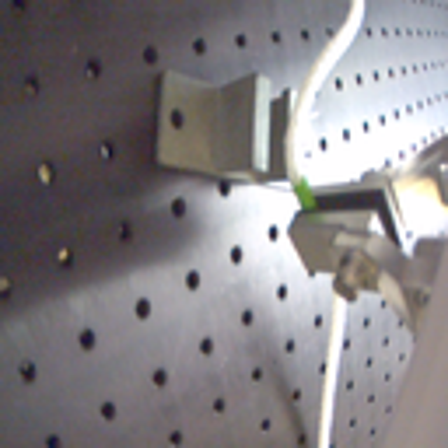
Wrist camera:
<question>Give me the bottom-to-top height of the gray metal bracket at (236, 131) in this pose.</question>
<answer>1.1 inches</answer>
